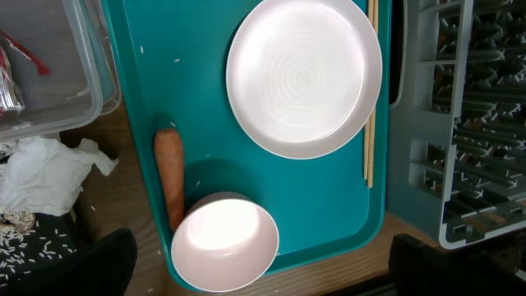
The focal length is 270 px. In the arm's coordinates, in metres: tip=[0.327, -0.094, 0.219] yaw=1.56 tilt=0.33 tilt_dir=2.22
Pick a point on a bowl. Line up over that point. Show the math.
Bowl: pixel (225, 242)
Going straight down, the gripper lands at: (211, 129)
Gap right in the picture ≈ 0.012 m
Gap up in the picture ≈ -0.145 m
Picture right, in the arm's axes = (cos(yaw), sin(yaw)) = (cos(1.56), sin(1.56)) = (0.011, 1.000)
Picture up, in the arm's axes = (-sin(yaw), cos(yaw)) = (-1.000, 0.011)
Move = gap right × picture right + gap up × picture up = 0.012 × (0.011, 1.000) + (-0.145) × (-1.000, 0.011) = (0.145, 0.010) m
New position = tip + move = (0.327, -0.094) + (0.145, 0.010) = (0.472, -0.084) m
Distance to move = √(0.145² + 0.010²) = 0.145 m
Lined up to begin with (within 0.02 m)? 0.145 ≥ 0.02, so no
